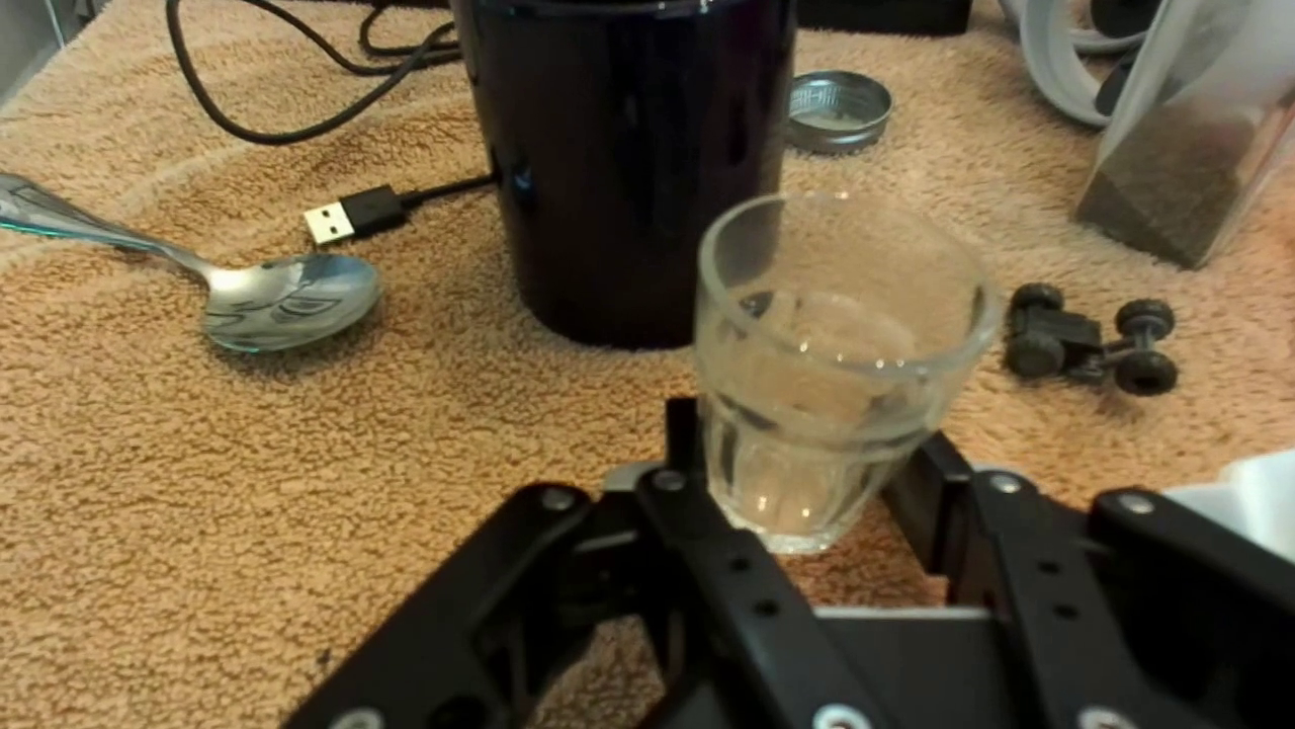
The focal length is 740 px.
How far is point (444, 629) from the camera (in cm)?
9.0
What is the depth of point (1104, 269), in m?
0.223
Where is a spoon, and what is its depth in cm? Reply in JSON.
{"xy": [285, 302], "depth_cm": 20.5}
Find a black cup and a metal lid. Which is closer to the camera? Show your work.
Black cup: at (627, 89), depth ≈ 15.4 cm
Metal lid: at (843, 102), depth ≈ 28.8 cm
Comparison: 15.4 < 28.8
Answer: black cup
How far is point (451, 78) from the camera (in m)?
0.320
